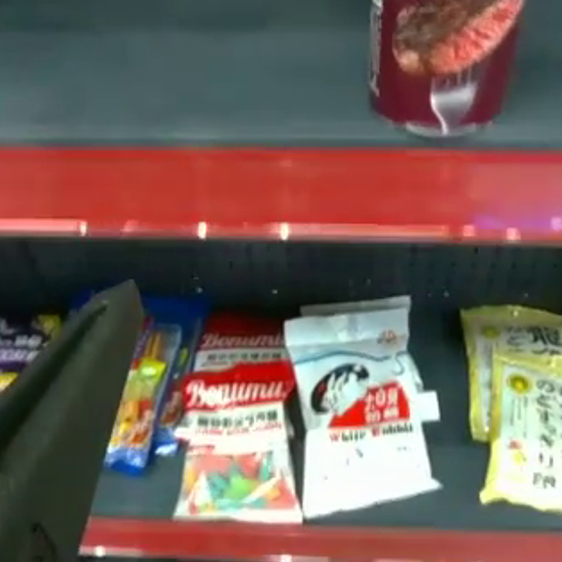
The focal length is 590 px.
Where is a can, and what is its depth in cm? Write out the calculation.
Position in the image: (441, 61)
Opposite edges: (369, 68), (510, 68)
Size in pixels = 510 - 369 = 141 px
Actual size ~ 6.3 cm
Depth = focal length * actual size / size in pixels = 590 * 6.3 / 141 = 26.4 cm
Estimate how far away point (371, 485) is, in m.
0.590
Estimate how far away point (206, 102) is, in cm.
30.3
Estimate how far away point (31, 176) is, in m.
0.283
